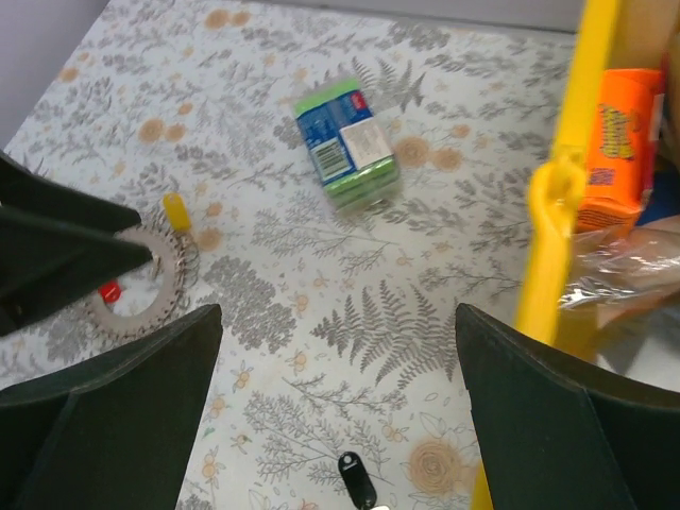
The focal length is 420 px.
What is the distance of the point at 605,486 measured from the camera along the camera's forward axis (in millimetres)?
66

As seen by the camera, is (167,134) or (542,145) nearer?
(542,145)

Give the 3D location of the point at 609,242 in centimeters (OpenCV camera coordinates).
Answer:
(16.4, -1.0, 25.2)

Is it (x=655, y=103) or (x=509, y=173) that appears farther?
(x=509, y=173)

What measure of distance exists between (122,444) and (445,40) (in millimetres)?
546

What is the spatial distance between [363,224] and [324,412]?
193mm

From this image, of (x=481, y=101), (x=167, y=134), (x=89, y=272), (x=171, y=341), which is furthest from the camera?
(x=167, y=134)

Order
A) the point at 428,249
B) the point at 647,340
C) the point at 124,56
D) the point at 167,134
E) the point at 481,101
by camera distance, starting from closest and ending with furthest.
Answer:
the point at 647,340 < the point at 428,249 < the point at 481,101 < the point at 167,134 < the point at 124,56

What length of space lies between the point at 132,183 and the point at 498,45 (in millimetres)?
486

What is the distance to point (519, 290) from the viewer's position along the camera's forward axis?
0.385m

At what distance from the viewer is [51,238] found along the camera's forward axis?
0.228m

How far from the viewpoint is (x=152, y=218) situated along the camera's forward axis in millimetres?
516

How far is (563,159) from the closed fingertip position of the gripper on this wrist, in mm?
105

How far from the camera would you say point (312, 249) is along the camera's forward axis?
1.474ft

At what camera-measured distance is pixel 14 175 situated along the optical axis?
29.2cm

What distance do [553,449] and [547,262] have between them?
87mm

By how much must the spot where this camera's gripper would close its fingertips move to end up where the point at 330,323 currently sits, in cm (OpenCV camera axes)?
(-0.8, 4.4, 26.7)

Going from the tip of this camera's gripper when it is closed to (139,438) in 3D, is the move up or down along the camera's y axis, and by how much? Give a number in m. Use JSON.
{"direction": "down", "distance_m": 0.020}

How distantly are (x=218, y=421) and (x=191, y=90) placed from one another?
1.436ft

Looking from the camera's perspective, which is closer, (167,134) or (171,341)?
(171,341)

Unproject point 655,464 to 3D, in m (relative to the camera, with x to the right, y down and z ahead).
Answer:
(0.042, 0.027, 0.055)

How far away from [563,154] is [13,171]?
0.344 metres

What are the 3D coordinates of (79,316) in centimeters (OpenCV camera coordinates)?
(-31.1, 6.7, 49.2)

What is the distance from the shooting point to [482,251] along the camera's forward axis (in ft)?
1.329

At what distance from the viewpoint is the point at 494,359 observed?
0.111 m

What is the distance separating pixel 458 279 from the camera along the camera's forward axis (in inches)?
15.80

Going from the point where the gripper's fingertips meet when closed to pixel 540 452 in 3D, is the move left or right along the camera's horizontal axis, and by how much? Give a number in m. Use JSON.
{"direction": "right", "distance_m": 0.043}
